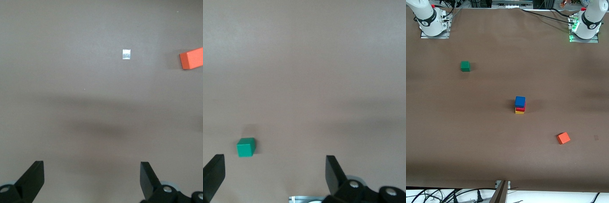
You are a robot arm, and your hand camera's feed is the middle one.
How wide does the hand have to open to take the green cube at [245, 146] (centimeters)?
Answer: I'd estimate 6.7 centimeters.
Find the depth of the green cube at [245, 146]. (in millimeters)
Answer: That's 586 millimeters.
